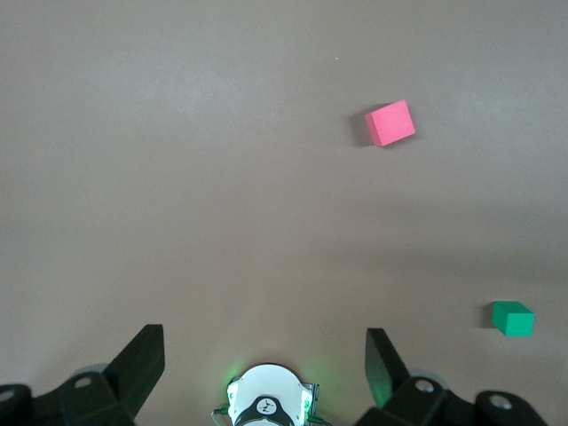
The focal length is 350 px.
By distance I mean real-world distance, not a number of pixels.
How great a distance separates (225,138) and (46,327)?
58.1cm

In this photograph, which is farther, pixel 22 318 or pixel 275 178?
pixel 22 318

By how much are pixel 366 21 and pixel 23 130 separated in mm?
674

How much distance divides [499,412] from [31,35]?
83.6 centimetres

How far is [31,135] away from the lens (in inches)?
26.06

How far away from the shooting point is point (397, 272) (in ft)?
2.282

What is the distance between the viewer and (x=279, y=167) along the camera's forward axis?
0.658 m

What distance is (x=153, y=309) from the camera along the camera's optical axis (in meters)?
0.735

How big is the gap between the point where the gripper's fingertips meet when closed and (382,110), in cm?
50.2

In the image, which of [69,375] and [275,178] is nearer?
[275,178]

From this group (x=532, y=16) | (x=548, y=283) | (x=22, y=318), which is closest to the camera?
(x=532, y=16)

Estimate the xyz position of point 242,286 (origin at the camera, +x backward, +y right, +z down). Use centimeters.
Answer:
(-71.5, -9.1, 14.4)

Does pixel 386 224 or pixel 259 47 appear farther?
pixel 386 224

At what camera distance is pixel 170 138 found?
65.4 centimetres

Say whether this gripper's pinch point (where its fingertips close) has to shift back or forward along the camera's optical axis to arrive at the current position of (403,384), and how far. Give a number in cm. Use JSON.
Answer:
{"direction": "back", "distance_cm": 5.4}

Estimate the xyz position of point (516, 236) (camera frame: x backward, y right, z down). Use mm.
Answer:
(-671, 451, 39)

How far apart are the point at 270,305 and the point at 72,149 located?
1.645 ft

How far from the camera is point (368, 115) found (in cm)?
59.4

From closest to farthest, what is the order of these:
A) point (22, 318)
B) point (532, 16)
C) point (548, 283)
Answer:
point (532, 16), point (548, 283), point (22, 318)

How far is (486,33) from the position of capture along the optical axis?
59.3cm

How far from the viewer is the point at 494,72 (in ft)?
1.990

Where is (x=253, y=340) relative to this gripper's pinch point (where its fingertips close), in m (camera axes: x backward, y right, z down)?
(-0.578, -0.062, 0.205)

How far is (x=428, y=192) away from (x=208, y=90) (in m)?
0.456

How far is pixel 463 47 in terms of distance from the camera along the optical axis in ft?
1.967

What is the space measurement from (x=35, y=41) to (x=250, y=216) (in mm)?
505

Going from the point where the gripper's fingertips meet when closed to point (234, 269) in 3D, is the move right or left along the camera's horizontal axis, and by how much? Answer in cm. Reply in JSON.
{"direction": "left", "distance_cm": 9.6}

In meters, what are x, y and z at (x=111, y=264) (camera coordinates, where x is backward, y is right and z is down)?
(-0.716, -0.367, 0.101)
